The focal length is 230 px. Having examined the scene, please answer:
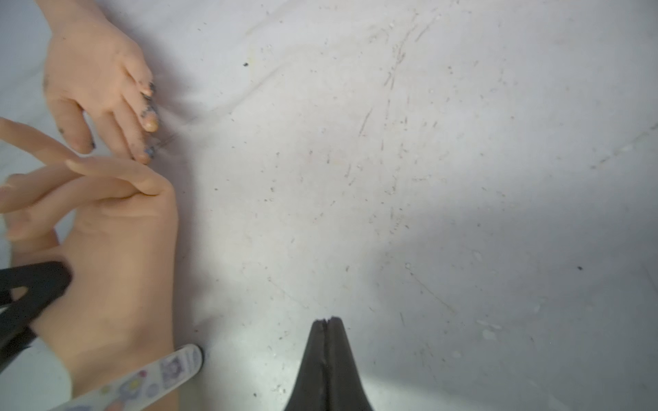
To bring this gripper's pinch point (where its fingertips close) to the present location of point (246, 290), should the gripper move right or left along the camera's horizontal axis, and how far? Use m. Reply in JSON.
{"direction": "left", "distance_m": 0.053}

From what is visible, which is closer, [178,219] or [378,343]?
[378,343]

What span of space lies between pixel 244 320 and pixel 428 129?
163 millimetres

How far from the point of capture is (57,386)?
0.12 m

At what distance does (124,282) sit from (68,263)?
4.1cm

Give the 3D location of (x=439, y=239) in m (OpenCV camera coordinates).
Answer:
(0.065, 0.020, 0.131)

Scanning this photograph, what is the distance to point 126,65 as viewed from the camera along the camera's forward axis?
182 millimetres

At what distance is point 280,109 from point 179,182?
9.7 cm

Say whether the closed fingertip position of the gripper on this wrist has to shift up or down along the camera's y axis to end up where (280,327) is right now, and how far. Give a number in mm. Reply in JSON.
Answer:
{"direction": "down", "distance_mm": 22}

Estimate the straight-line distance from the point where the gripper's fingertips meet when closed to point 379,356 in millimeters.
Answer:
51

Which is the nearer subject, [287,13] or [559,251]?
[559,251]

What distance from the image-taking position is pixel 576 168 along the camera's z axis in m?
0.12

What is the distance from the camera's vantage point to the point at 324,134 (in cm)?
16.1

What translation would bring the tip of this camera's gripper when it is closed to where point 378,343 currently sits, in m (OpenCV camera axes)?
(0.029, 0.023, 0.032)

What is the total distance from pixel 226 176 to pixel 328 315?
0.383 ft

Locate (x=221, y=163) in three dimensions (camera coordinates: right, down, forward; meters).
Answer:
(-0.079, -0.027, 0.177)

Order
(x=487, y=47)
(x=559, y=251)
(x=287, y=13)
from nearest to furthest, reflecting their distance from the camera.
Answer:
(x=559, y=251) → (x=487, y=47) → (x=287, y=13)

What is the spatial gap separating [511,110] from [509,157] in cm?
2.7

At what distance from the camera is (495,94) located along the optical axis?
5.46 inches

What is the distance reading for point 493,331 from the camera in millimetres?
116

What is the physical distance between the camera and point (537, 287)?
0.12m

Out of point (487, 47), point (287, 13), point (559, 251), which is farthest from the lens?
point (287, 13)

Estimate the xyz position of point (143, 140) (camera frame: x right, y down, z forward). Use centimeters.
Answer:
(-12.9, -4.0, 16.3)

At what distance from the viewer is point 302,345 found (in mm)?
137

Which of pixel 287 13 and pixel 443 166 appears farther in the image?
pixel 287 13

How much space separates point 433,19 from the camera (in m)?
0.16

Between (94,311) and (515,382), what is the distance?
21.8 cm
